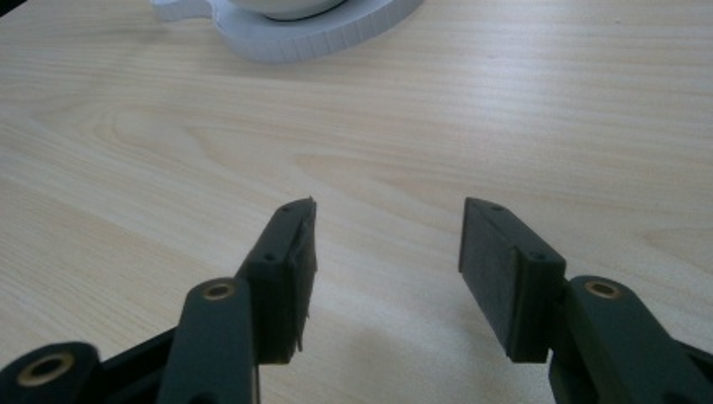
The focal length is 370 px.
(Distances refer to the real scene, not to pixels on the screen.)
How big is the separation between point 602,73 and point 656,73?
2.0 cm

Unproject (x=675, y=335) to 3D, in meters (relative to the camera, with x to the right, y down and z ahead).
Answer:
(0.092, 0.039, 0.105)

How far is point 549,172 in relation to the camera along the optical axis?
144 mm

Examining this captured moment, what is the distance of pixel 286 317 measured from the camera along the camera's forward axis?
0.072m

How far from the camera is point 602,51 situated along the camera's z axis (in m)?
0.175

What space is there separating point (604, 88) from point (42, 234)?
0.936 ft

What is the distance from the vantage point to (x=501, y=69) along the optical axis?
0.184m

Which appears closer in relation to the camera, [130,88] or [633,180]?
[633,180]

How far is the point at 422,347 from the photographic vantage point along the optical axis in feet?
0.388

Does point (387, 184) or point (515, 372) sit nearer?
point (515, 372)

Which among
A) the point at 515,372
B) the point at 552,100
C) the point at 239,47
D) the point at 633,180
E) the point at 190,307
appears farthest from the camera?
the point at 239,47

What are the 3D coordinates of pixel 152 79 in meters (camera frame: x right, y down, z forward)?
(-0.146, -0.088, 0.261)

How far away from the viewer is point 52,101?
277mm

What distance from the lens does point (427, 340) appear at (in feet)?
0.391

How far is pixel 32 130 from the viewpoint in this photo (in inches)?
10.20

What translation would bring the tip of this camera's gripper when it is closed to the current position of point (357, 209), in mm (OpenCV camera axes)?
(-8, -3, 43)

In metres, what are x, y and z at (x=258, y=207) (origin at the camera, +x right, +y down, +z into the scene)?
(-0.045, 0.003, 0.168)

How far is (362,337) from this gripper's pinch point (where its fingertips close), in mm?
42

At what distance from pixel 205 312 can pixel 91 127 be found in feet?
0.807

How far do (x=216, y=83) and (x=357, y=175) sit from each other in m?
0.134

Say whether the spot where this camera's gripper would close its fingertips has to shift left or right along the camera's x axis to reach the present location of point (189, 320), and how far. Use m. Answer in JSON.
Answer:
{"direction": "left", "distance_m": 0.036}

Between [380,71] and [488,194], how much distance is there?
10.0cm

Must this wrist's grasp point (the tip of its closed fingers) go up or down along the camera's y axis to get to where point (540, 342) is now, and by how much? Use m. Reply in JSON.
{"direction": "down", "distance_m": 0.022}

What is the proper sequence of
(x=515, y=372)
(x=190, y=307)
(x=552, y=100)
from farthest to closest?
(x=552, y=100)
(x=515, y=372)
(x=190, y=307)

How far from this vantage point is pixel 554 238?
0.129 metres

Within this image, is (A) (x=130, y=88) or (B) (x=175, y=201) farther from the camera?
(A) (x=130, y=88)

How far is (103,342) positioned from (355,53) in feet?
0.636
